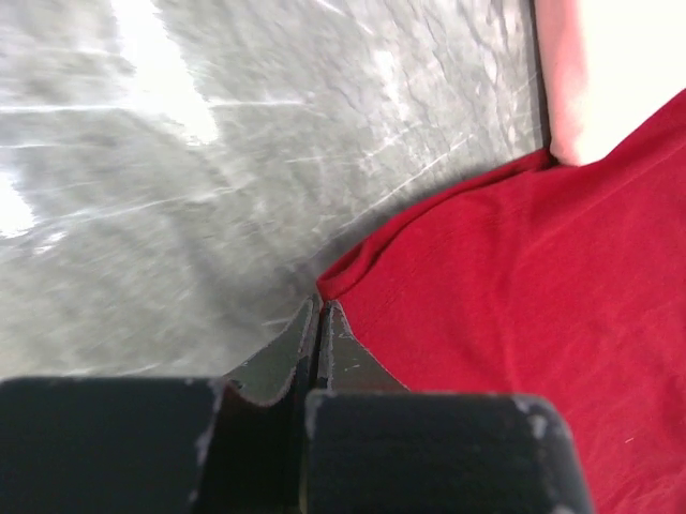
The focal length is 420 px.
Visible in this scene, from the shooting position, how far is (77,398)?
0.108 ft

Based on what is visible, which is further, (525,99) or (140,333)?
(525,99)

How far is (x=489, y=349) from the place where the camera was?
0.825 feet

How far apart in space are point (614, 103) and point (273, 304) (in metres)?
0.204

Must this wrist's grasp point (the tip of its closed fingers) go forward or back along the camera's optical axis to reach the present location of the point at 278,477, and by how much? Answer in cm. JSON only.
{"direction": "back", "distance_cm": 8.7}

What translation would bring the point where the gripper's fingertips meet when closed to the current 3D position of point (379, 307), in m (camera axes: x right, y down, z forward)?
(0.026, 0.007, 0.065)

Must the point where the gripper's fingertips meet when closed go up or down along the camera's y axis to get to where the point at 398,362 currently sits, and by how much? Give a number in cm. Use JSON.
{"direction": "down", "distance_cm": 3.8}

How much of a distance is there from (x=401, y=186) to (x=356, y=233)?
1.31 inches

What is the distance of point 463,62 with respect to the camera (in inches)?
8.12

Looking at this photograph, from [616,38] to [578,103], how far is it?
0.034 metres

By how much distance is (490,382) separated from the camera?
0.259 meters

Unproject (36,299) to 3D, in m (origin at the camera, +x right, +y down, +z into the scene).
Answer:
(-0.114, 0.015, 0.155)

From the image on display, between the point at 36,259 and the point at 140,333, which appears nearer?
the point at 36,259

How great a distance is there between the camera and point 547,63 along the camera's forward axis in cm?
21.6

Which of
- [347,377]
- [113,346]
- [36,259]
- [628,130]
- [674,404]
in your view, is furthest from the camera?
[674,404]

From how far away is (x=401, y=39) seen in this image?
189 millimetres

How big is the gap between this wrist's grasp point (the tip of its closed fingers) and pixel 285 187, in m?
0.064

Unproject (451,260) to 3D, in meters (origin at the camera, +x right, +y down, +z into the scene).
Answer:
(0.059, 0.001, 0.225)

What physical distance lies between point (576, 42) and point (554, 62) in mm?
13

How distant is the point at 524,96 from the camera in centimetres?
22.9

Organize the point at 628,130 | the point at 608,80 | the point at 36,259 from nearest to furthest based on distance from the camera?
the point at 36,259 < the point at 608,80 < the point at 628,130

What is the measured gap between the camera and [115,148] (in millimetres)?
153

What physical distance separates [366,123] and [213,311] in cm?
10.9

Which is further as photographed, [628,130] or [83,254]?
[628,130]

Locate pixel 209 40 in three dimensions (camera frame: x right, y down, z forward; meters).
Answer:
(-0.049, -0.082, 0.156)

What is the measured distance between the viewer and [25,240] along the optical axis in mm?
148

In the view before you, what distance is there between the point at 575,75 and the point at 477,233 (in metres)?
0.092
